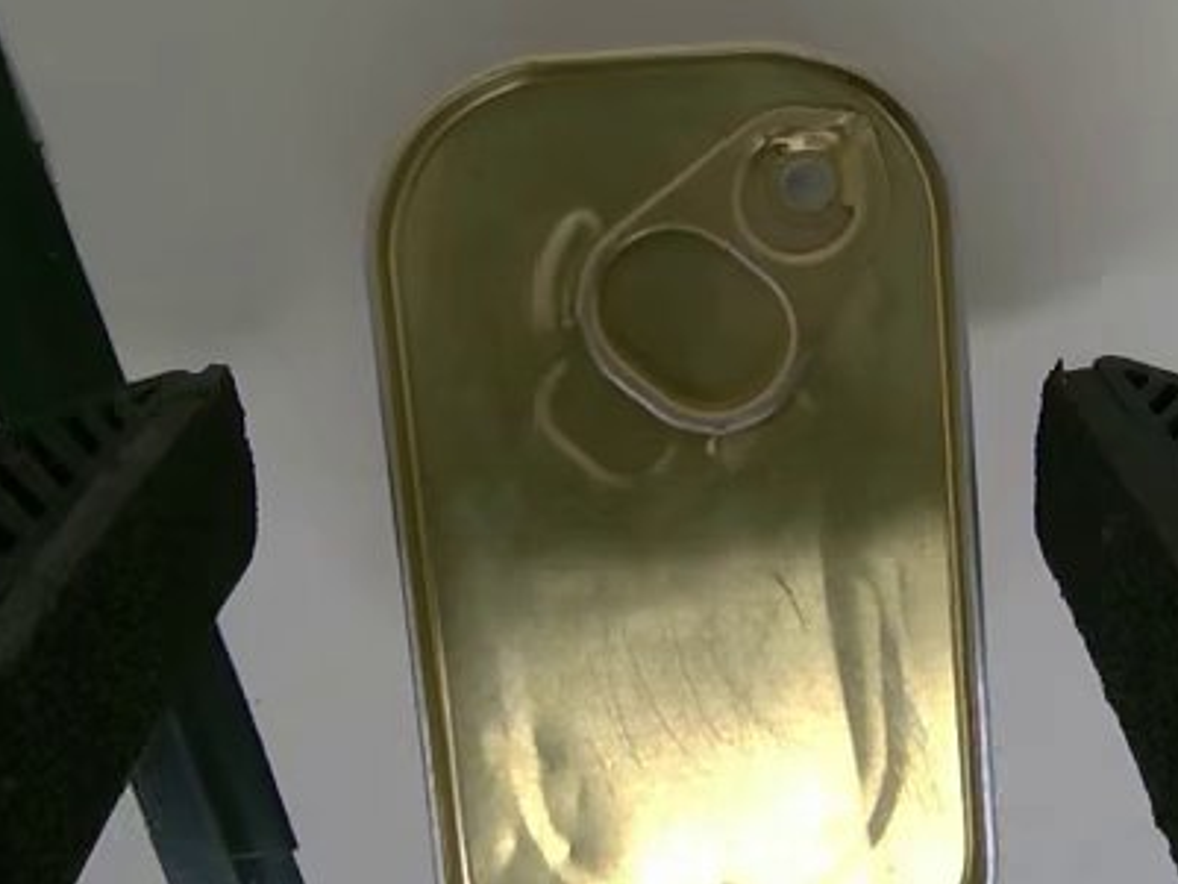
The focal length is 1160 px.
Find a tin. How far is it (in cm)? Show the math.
Location: (700, 709)
Opposite edges: (405, 571), (972, 515)
Span in pixels = √((972 - 405)² + (571 - 515)²) = 570 px
Physical span ≈ 5.6 cm
Distance = focal length · physical span / span in pixels = 1160 · 5.6 / 570 = 11.4 cm
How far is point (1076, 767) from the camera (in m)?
0.166
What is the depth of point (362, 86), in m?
0.153
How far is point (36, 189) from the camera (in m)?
0.154
